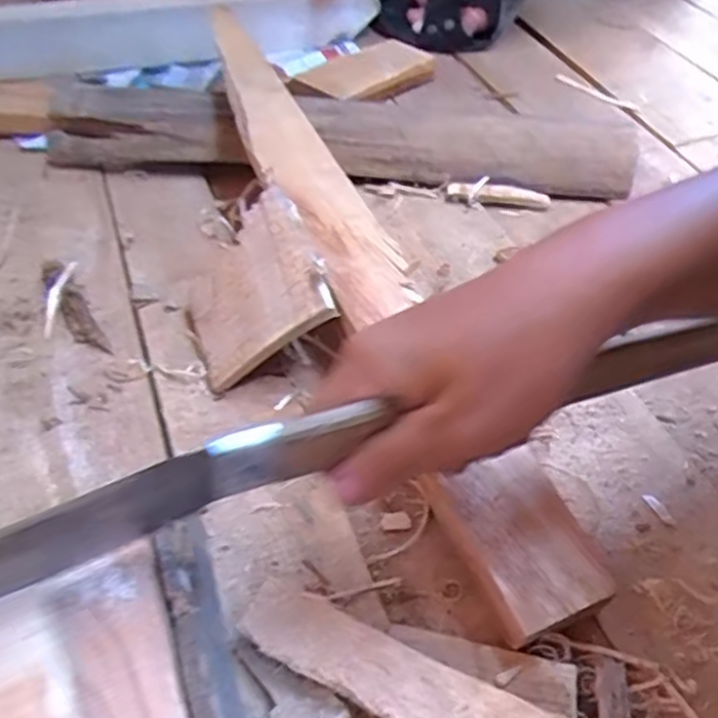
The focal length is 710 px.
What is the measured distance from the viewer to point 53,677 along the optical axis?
22.0 cm

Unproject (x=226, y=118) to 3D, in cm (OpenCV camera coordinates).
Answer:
(-9.6, -17.6, 54.5)

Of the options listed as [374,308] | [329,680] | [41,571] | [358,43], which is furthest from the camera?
[358,43]

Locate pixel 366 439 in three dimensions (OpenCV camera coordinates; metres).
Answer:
(0.003, 0.029, 0.251)

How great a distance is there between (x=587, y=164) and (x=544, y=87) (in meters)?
0.16

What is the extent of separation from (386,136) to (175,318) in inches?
8.13

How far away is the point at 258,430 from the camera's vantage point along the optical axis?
0.23 metres

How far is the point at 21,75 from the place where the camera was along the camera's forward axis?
26.20 inches

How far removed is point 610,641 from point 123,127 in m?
0.48

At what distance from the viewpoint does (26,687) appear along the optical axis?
0.22 metres

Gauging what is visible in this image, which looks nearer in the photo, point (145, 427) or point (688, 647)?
point (688, 647)

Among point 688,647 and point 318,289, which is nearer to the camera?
point 688,647

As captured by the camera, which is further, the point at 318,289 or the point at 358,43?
the point at 358,43

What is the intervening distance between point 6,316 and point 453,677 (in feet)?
1.12

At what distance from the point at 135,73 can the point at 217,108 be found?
7.52 inches

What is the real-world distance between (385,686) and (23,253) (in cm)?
37.6

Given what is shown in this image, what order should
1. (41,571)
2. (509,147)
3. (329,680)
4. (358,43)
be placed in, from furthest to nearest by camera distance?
1. (358,43)
2. (509,147)
3. (329,680)
4. (41,571)

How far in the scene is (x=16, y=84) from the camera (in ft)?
2.13

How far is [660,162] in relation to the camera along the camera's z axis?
1.837 ft

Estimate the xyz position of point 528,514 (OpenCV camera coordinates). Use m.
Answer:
(0.074, 0.068, 0.302)

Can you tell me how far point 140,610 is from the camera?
238mm

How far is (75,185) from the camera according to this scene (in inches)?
21.75

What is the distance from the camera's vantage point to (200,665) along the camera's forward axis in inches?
8.86
